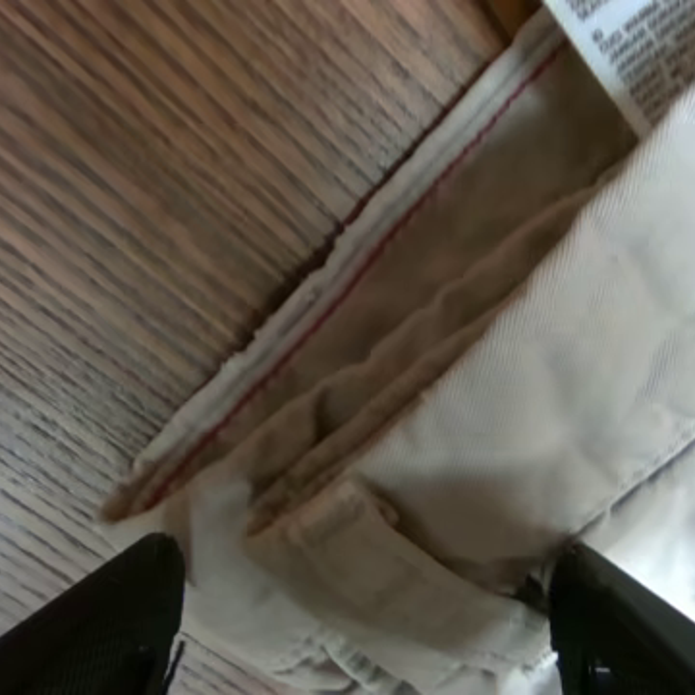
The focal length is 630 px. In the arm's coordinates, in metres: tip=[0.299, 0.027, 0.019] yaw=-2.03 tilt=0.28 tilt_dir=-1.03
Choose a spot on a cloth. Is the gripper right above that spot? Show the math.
Cloth: at (690, 396)
Where the gripper would land: (366, 568)
Gap right in the picture ≈ 0.045 m
Gap up in the picture ≈ 0.029 m
Picture right, in the arm's axes = (cos(yaw), sin(yaw)) = (cos(-2.03), sin(-2.03)) = (-0.443, -0.896)
Picture up, in the arm's axes = (-sin(yaw), cos(yaw)) = (0.896, -0.443)
Move = gap right · picture right + gap up · picture up = 0.045 · (-0.443, -0.896) + 0.029 · (0.896, -0.443) = (0.006, -0.053) m
Target = tip + move = (0.299, 0.027) + (0.006, -0.053) = (0.305, -0.026) m
Length of the move = √(0.006² + (-0.053)²) = 0.053 m
Lined up (within 0.02 m)? 0.053 ≥ 0.02, so no
